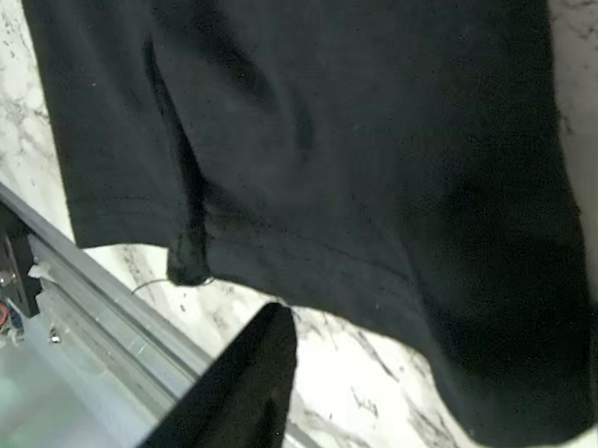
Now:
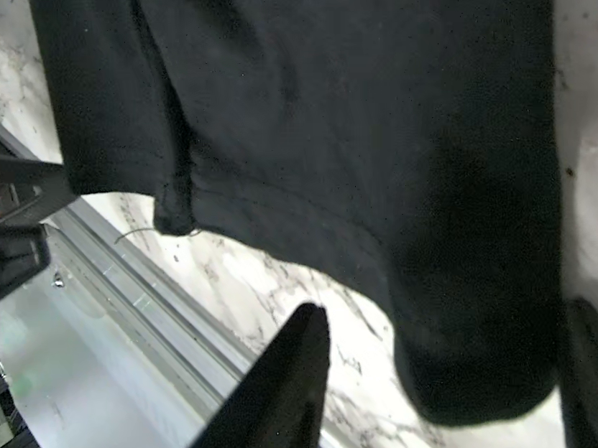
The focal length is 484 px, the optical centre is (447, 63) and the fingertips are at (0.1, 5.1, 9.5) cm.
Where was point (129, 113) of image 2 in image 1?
[140, 165]
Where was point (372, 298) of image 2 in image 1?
[394, 336]
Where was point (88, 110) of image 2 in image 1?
[94, 163]
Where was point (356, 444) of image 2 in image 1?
out of view
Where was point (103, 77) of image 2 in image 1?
[112, 130]
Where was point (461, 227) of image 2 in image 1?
[484, 261]
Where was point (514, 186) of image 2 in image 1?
[533, 218]
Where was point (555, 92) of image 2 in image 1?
[561, 136]
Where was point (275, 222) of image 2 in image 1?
[291, 268]
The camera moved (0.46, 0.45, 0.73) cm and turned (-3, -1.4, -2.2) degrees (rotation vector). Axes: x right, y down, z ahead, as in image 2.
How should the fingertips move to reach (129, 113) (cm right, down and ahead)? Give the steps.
Match in image 1: (140, 165)
Lens distortion: small
Corrected for the turn = (140, 165) rotated by (3, 1.4, 2.2) degrees = (156, 126)
Disparity in x = 156 - 129 = 27 px
Pixels from centre = 156 - 447 = -291 px
Depth = (focal length × move right - pixels from centre × move ahead) / disparity = (484 × 0.46 - (-291) × 0.73) / 27 = (222.64 - (-212.43)) / 27 = 435.07 / 27 = 16.1 cm
Right of the camera = (x - centre x) × depth / focal length = (129 - 447) × 16.1 / 484 = -10.6 cm
Down from the camera = (y - centre y) × depth / focal length = (113 - 63) × 16.1 / 484 = 1.7 cm
From the fingertips = (right, down, depth) - fingertips = (-10.6, 1.7, 16.1) - (0.1, 5.1, 9.5) = (-10.7, -3.4, 6.6) cm
Would closing now pinch that exact spot? no
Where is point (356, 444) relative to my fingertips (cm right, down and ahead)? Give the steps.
Match in image 1: out of view, so can't triangulate
Depth ≈ 16.0 cm
Right of the camera ≈ -3.0 cm
Down from the camera ≈ 11.8 cm
From the fingertips = (right, down, depth) - fingertips = (-3.0, 11.8, 16.0) - (0.1, 5.1, 9.5) = (-3.1, 6.7, 6.5) cm
Would closing now pinch that exact spot? no
